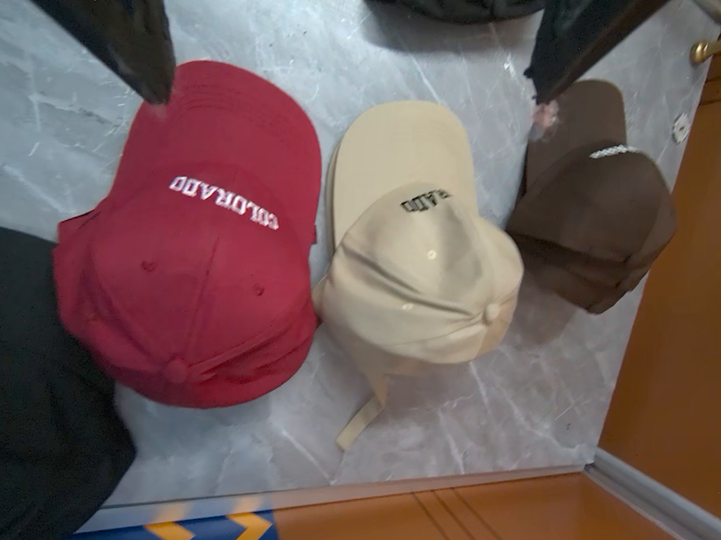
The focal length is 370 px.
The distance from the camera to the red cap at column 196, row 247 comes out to 0.233 m.
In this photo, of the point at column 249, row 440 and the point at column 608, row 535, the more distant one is the point at column 608, row 535.
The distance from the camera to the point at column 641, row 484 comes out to 0.612 m.
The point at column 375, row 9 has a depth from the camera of 0.374 m.
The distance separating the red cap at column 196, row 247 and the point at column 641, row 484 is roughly 0.780 m.
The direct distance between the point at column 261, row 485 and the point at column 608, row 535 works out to 0.500 m.
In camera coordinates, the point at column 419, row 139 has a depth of 0.384 m.
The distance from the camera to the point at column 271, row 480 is 0.403 m.
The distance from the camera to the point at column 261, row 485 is 0.399 m.
